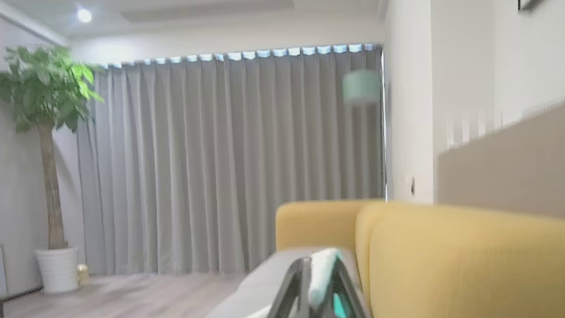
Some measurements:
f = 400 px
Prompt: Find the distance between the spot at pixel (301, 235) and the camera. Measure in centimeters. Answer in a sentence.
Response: Relative to the camera, the spot at pixel (301, 235) sits at a depth of 294.4cm.

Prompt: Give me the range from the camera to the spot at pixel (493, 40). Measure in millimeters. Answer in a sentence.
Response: From the viewpoint of this photo, the spot at pixel (493, 40) is 1853mm away.

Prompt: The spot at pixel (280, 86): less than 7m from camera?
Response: Yes

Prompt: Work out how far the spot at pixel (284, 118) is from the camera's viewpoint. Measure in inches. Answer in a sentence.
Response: Looking through the camera, the spot at pixel (284, 118) is about 159.5in away.

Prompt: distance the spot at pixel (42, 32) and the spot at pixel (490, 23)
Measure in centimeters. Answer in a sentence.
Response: The distance of the spot at pixel (42, 32) from the spot at pixel (490, 23) is about 386.3cm.

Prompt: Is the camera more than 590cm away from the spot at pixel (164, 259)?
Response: No

